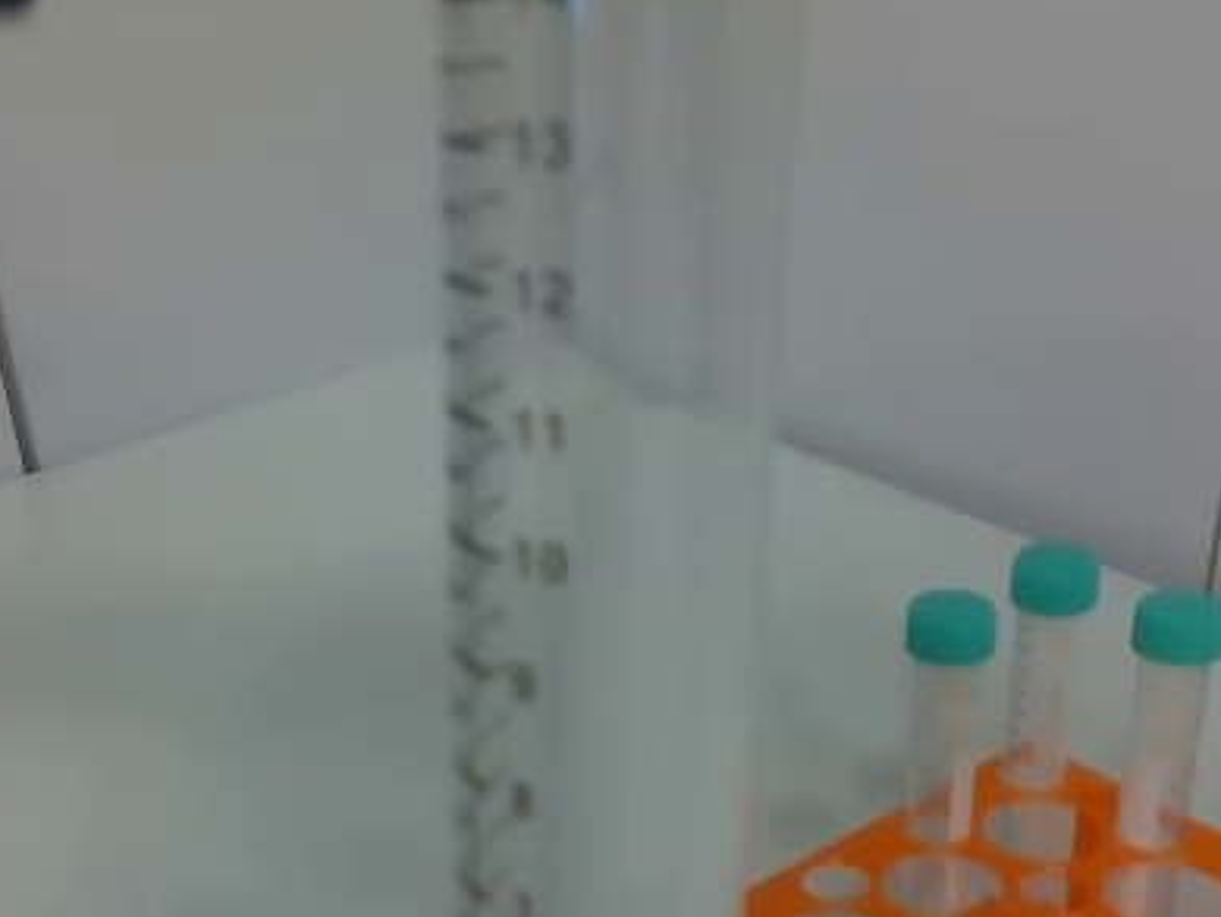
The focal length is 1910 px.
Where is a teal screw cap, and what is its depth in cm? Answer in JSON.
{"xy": [952, 623], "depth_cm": 46.4}
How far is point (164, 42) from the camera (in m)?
0.804
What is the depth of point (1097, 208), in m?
0.714
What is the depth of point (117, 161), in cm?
81.7
